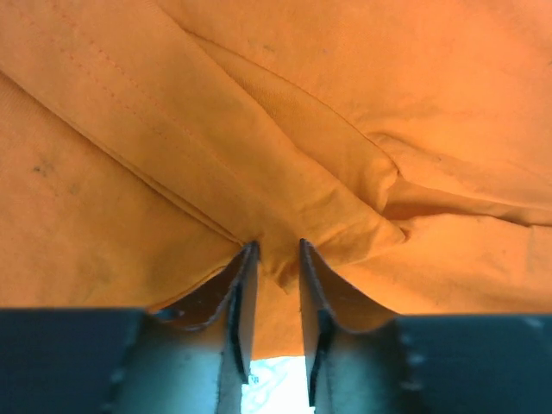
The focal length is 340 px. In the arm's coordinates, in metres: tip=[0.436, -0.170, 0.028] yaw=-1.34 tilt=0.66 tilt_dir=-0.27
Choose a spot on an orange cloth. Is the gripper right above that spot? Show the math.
Orange cloth: pixel (177, 131)
Spot straight below the gripper: (277, 250)
Gap right in the picture ≈ -0.037 m
Gap up in the picture ≈ 0.053 m
Picture right, in the arm's axes = (cos(yaw), sin(yaw)) = (cos(-1.34), sin(-1.34)) = (0.229, -0.973)
Picture up, in the arm's axes = (-sin(yaw), cos(yaw)) = (0.973, 0.229)
Move = gap right * picture right + gap up * picture up = -0.037 * (0.229, -0.973) + 0.053 * (0.973, 0.229) = (0.043, 0.048) m
Goal = tip + move = (0.436, -0.170) + (0.043, 0.048) = (0.479, -0.122) m
Distance to move = sqrt(0.043^2 + 0.048^2) = 0.064 m
Lined up (within 0.02 m)? 0.064 >= 0.02, so no
